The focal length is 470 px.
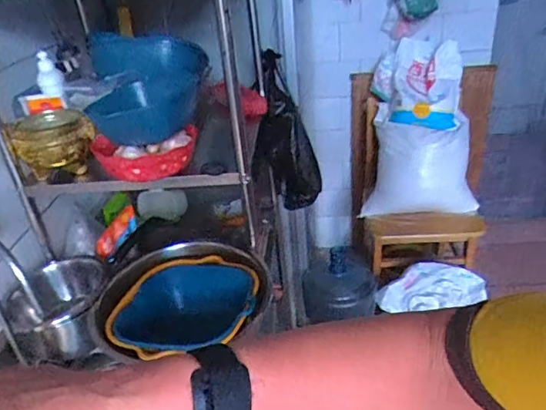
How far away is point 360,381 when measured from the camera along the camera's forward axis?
1.012 feet

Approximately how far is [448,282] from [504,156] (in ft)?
2.849

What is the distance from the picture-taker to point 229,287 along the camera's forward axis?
2.752 feet

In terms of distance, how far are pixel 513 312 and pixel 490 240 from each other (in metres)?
2.005

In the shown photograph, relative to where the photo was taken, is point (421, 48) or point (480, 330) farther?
point (421, 48)

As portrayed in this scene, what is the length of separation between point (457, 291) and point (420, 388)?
144.0 cm

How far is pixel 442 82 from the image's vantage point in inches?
66.07

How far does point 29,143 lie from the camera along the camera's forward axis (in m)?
0.801

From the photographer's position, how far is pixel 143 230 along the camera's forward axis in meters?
1.051

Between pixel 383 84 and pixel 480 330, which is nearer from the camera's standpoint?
pixel 480 330

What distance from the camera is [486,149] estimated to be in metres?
2.067

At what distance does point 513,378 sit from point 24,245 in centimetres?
84.9

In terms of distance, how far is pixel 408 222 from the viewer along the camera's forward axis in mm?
1686

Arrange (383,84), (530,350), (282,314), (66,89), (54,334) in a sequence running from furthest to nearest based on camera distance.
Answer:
(383,84)
(282,314)
(66,89)
(54,334)
(530,350)

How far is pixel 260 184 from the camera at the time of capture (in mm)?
1245

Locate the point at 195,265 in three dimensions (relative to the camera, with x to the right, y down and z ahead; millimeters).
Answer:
(-145, 113, 874)

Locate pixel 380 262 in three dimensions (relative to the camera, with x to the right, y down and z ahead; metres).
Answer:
(0.404, 0.215, 1.763)

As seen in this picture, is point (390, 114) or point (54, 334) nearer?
point (54, 334)

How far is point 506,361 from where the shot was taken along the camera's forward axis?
27.2 cm

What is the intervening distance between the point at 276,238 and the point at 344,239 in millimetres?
822

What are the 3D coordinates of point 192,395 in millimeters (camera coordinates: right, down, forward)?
(-47, 112, 275)

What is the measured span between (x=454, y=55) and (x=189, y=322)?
1.385 m

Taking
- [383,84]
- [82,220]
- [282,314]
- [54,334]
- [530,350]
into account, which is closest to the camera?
[530,350]
